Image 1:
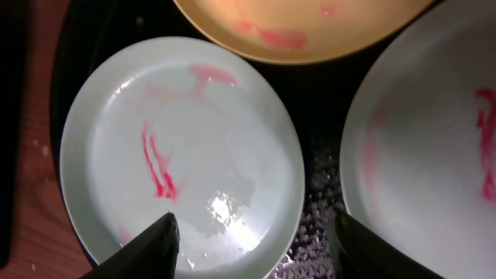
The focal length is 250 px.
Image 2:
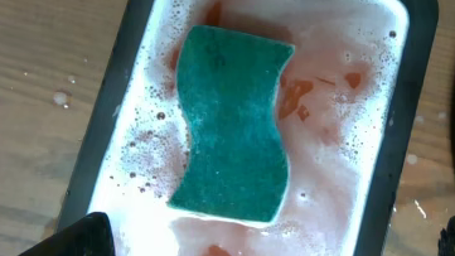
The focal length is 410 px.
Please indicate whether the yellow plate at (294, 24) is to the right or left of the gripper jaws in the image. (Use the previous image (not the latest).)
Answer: right
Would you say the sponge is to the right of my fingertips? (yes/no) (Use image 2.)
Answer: no
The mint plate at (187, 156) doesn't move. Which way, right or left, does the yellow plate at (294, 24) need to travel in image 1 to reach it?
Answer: left
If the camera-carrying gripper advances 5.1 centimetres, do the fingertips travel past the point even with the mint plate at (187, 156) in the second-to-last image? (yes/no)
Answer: no
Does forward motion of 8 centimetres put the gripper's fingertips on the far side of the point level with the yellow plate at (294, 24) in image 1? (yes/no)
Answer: no
